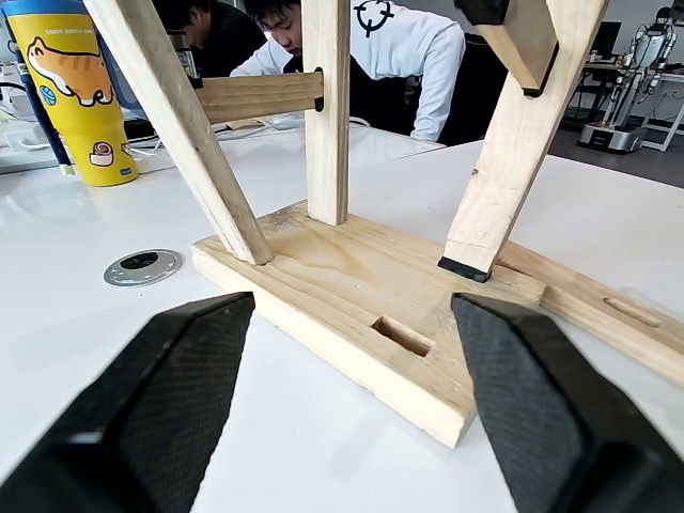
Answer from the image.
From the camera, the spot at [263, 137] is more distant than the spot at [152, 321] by 0.624 metres.
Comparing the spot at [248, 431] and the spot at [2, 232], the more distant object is the spot at [2, 232].
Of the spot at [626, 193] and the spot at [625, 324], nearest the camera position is the spot at [625, 324].
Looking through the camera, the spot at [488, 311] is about 0.076 metres away.
